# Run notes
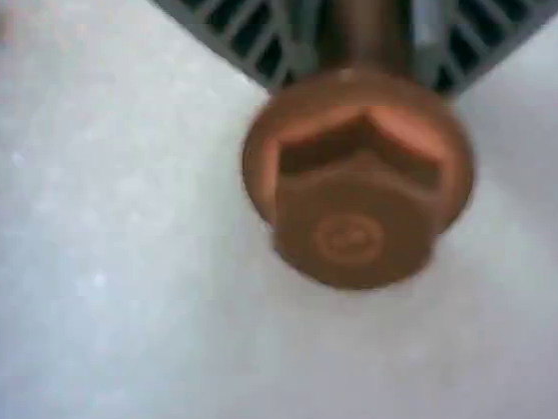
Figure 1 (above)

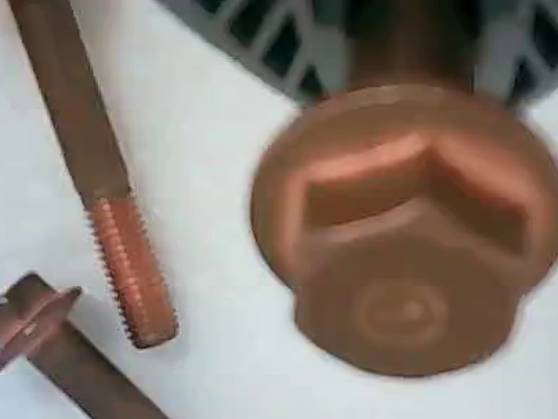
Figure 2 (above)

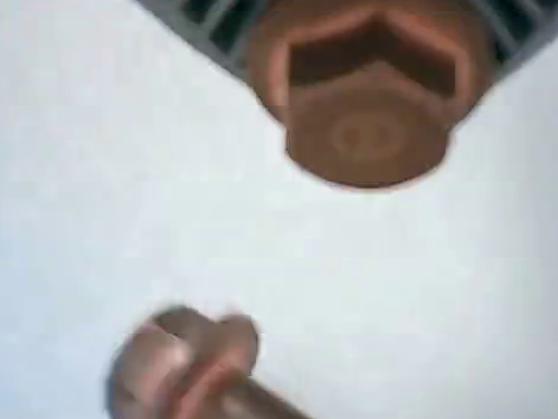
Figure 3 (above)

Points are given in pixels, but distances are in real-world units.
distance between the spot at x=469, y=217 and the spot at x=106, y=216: 5 in.
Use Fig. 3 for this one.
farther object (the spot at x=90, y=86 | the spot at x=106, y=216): The spot at x=106, y=216.
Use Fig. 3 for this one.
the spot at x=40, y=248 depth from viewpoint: 7 in.
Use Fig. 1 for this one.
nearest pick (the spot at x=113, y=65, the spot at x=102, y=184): The spot at x=113, y=65.
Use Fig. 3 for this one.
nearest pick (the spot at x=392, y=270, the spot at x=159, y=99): The spot at x=159, y=99.
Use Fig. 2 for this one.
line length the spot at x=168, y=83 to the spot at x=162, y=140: 1 in.
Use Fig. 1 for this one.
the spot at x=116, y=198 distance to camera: 5 in.
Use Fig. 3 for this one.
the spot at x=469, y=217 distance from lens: 7 in.
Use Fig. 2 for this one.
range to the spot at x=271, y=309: 10 in.
